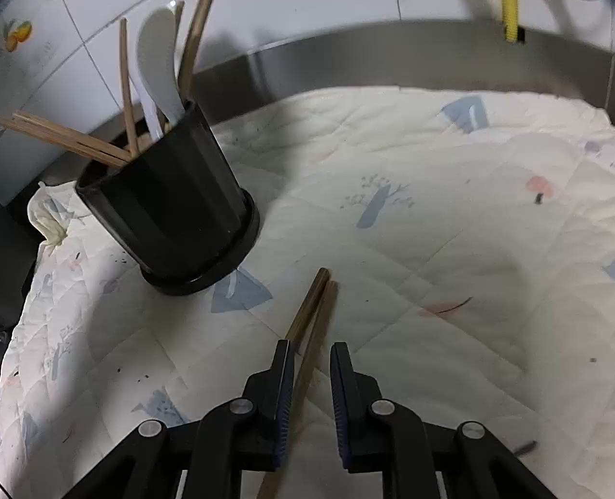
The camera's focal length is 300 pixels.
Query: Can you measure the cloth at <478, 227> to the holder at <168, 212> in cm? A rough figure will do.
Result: They're about 20 cm apart.
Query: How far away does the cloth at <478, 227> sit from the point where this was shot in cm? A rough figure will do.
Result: Around 18 cm.
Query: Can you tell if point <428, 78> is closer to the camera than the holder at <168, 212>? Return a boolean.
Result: false
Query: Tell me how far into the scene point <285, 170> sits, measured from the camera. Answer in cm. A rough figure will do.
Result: It's 27 cm away.
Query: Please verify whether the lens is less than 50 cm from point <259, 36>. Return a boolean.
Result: true
